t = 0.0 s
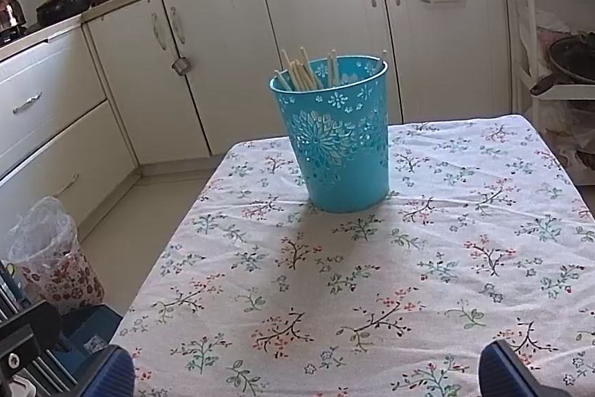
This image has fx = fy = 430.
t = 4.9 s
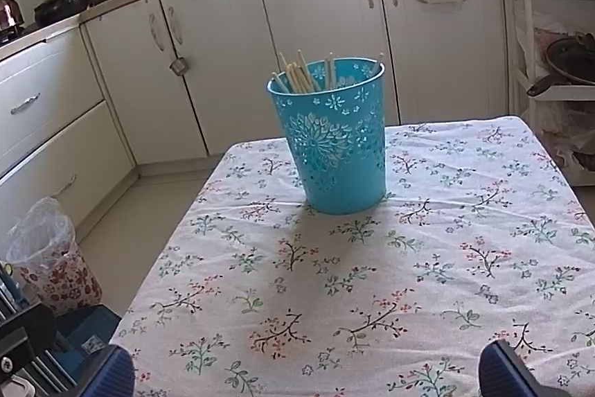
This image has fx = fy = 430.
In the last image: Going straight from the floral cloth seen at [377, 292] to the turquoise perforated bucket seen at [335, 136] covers 16.8 cm.
